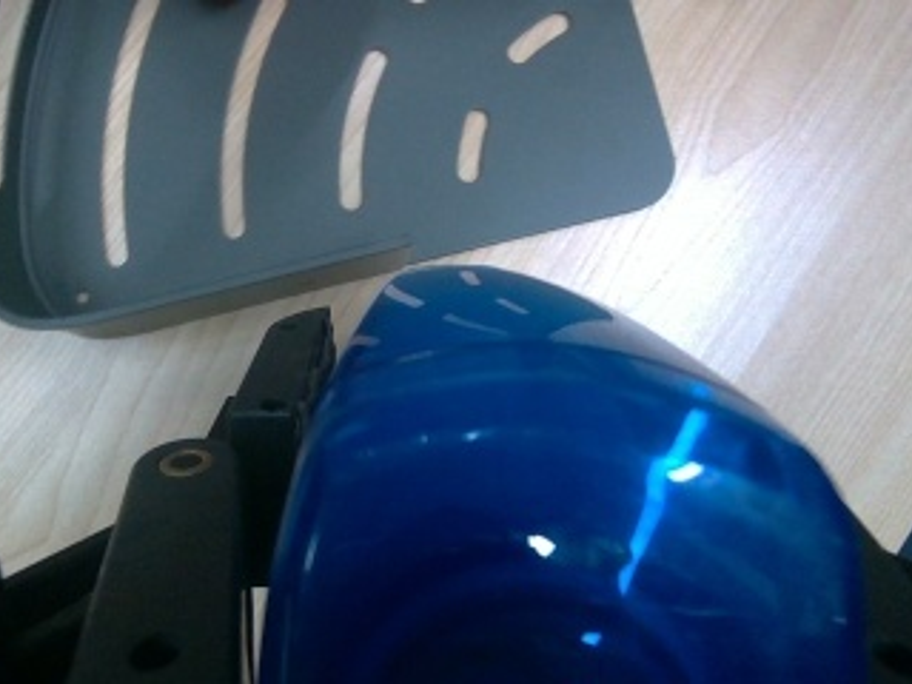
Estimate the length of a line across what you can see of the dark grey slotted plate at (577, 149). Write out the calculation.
Physical size: about 22.0 cm
Opposite edges: (21, 165), (671, 165)
Apparent size = 671 - 21 = 650 px
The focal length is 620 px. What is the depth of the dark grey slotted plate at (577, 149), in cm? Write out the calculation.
Distance from the camera = focal length * physical size / apparent size = 620 * 22.0 / 650 = 21.0 cm
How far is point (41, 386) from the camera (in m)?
0.206
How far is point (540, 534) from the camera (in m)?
0.061
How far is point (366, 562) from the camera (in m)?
0.062
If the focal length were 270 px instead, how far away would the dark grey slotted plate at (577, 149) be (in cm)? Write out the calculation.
Distance from the camera = focal length * physical size / apparent size = 270 * 22.0 / 650 = 9.1 cm
